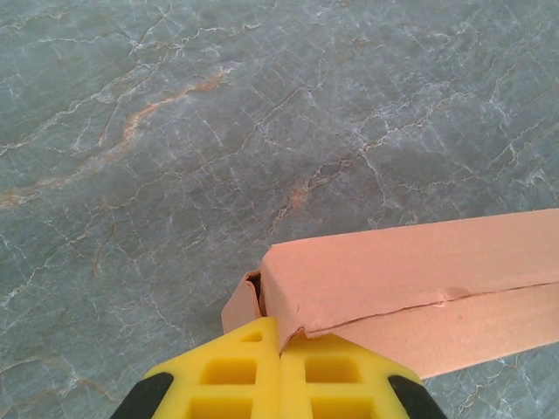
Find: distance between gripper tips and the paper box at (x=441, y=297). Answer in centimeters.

The distance from the fingertips to the paper box at (x=441, y=297) is 4.4cm.

